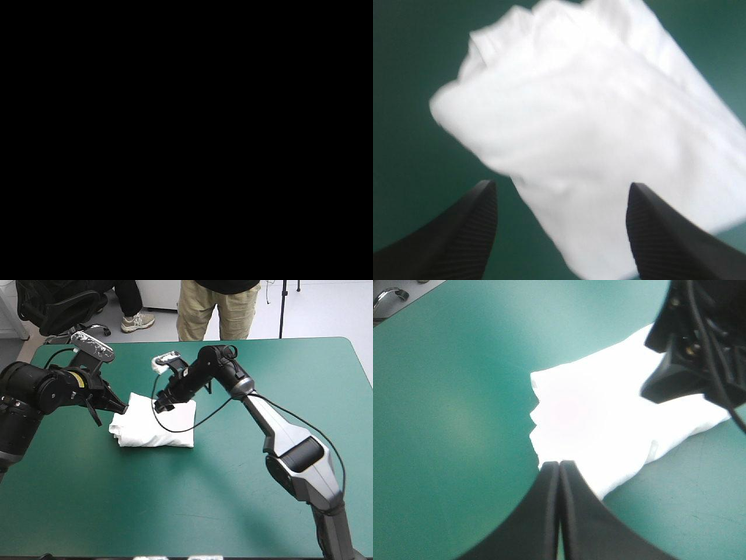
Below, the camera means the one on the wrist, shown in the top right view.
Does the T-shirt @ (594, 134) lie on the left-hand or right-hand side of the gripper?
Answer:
Right
